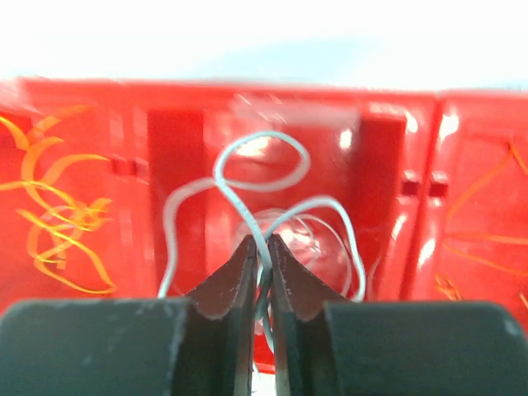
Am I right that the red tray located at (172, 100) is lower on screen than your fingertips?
No
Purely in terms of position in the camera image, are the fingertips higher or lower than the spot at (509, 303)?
Higher
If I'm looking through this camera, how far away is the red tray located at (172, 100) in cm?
12 cm
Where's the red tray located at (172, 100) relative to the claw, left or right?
Left
